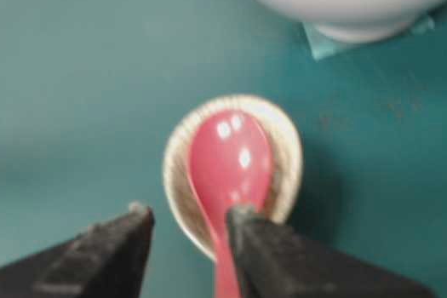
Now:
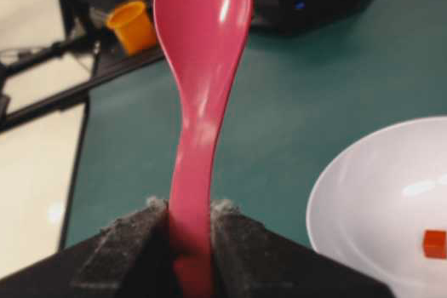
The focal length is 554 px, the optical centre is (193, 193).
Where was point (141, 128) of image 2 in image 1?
out of view
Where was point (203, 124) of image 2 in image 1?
moved
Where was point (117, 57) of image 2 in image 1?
out of view
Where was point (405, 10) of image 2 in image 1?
out of view
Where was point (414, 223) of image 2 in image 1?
out of view
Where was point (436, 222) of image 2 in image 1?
out of view
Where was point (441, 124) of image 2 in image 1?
out of view
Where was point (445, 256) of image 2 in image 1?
out of view
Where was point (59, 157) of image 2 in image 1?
out of view
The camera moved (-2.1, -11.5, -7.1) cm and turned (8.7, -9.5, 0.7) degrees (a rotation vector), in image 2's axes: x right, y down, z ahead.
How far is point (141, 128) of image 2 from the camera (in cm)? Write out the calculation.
Match in image 1: out of view, so can't triangulate
Depth ≈ 66.6 cm
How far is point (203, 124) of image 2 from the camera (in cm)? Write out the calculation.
Match in image 1: it moved, so can't triangulate
Depth ≈ 16.4 cm
